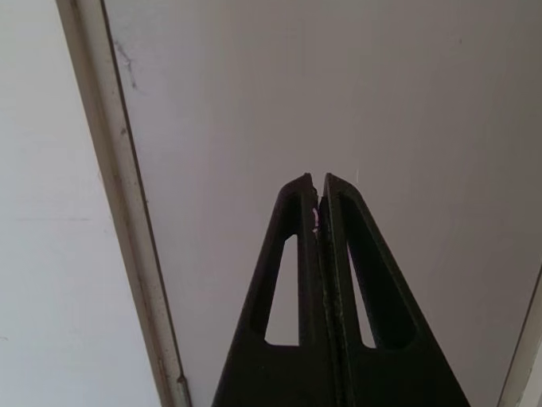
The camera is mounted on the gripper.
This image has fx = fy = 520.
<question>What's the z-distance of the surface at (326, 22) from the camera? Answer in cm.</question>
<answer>The surface at (326, 22) appears at a camera distance of 52.5 centimeters.</answer>
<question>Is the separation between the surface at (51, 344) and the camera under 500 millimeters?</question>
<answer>No.</answer>
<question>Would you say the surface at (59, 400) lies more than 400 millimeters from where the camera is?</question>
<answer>Yes.</answer>
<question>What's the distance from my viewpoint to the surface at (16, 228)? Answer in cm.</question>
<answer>The estimated depth of the surface at (16, 228) from the camera is 65.7 centimeters.</answer>
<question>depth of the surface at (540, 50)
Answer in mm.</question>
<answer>The camera is separated from the surface at (540, 50) by 525 millimeters.</answer>
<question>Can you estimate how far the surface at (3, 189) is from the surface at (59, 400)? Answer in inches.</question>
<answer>Measured in 3D, the distance from the surface at (59, 400) to the surface at (3, 189) is 16.2 inches.</answer>
